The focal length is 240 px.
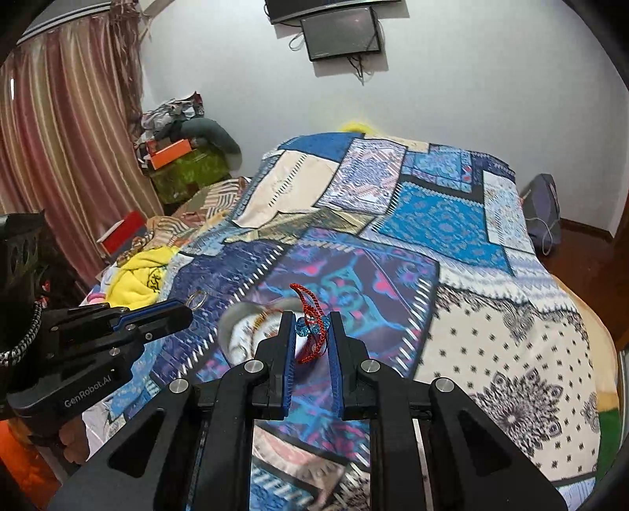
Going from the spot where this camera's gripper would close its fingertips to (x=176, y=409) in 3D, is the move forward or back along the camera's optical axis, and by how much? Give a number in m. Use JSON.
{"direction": "back", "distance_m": 0.075}

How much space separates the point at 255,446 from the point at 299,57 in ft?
5.277

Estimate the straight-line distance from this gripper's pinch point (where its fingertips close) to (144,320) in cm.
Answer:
10.8

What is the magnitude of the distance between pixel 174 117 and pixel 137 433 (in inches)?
72.31

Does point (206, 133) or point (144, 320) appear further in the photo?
point (206, 133)

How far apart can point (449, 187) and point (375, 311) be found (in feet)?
1.505

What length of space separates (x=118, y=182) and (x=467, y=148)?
7.710 feet

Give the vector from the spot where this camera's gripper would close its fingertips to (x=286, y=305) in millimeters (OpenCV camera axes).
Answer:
(-22, 10, 118)

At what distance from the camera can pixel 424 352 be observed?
202 millimetres

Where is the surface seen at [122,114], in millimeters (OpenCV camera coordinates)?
(-1498, -1191, 1271)

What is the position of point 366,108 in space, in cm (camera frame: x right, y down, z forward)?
(33.7, -85.5, 114.7)

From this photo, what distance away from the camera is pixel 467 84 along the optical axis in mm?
794

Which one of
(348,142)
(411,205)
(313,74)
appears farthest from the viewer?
(313,74)

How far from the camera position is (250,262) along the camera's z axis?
13.48 inches

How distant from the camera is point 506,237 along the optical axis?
38.4cm

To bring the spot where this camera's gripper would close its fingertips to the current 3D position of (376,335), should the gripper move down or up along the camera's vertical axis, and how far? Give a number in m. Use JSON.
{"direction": "down", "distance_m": 0.037}

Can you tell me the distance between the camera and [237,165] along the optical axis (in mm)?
1749

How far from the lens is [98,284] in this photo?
0.794 meters

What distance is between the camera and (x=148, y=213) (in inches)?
62.29

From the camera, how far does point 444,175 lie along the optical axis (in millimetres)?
528

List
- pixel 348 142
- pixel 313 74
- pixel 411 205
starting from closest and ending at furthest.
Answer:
pixel 411 205, pixel 348 142, pixel 313 74

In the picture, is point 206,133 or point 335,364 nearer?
point 335,364

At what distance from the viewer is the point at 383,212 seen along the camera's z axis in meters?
0.498

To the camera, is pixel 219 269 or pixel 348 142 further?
pixel 348 142

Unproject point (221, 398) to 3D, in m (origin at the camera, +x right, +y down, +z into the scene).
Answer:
(-0.026, 0.042, 0.061)

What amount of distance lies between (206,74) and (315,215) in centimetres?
169.3

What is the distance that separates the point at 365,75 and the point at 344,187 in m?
0.948
